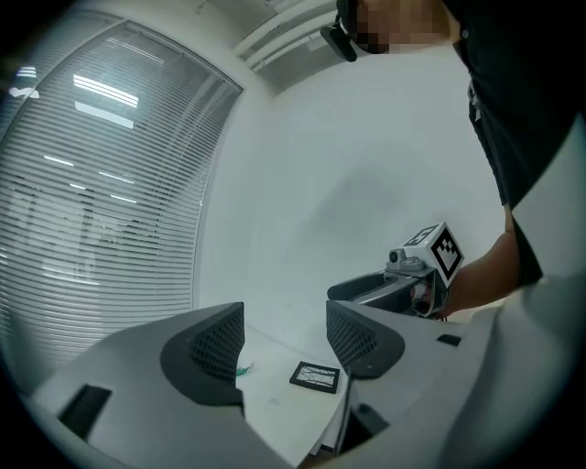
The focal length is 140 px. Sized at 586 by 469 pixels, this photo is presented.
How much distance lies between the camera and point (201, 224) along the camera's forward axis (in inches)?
23.74

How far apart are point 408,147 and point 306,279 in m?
0.742

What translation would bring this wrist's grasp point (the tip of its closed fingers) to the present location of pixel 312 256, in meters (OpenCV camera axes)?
(0.081, 0.042, 0.486)

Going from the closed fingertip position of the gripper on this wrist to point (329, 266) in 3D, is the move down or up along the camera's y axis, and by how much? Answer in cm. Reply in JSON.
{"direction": "down", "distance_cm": 7.8}

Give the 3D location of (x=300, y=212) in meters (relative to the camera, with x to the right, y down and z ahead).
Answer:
(0.041, -0.105, 0.667)

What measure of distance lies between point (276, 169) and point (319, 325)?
87.6 centimetres

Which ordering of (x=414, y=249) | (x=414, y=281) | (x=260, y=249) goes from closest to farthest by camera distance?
1. (x=414, y=281)
2. (x=414, y=249)
3. (x=260, y=249)

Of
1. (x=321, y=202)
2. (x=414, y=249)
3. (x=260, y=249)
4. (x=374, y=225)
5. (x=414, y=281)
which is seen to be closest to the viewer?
(x=414, y=281)

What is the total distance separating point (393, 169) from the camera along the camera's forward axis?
1.514ft

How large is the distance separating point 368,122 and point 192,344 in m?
0.903

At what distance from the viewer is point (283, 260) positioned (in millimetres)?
674

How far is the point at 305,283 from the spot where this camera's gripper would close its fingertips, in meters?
0.512

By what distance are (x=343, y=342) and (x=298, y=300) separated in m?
0.572

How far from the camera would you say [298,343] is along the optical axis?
0.544 meters

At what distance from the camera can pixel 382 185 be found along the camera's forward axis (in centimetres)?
48.1

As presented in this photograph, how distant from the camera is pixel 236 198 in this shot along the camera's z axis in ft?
2.503

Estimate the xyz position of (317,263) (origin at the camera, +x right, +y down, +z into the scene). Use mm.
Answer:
(107, 124, 579)

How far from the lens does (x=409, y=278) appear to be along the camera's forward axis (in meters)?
0.137

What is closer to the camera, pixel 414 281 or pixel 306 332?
pixel 414 281

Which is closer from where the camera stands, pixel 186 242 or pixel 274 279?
pixel 186 242

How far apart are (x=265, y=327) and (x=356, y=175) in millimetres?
887

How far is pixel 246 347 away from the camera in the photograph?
50.3cm

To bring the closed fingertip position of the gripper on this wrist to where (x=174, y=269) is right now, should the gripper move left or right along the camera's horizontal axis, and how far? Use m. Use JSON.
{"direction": "left", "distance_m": 0.518}

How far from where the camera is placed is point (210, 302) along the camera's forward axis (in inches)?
23.04

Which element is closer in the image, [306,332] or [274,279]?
[306,332]

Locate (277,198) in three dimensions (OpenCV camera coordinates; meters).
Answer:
(-0.082, -0.205, 0.766)

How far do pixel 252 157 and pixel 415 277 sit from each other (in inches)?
40.27
